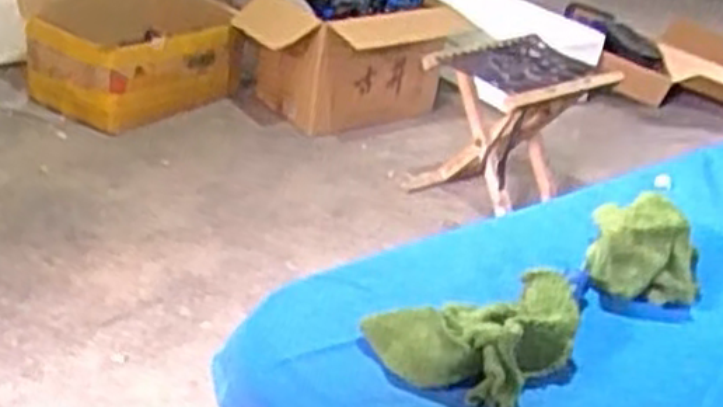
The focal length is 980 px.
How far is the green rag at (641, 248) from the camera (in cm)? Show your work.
Edge pixels: (652, 189), (652, 304)
Physical size ≈ 7.7 cm
Size in the image = 304 - 189 = 115 px
Distance = focal length × physical size / size in the image = 980 × 7.7 / 115 = 65.6 cm
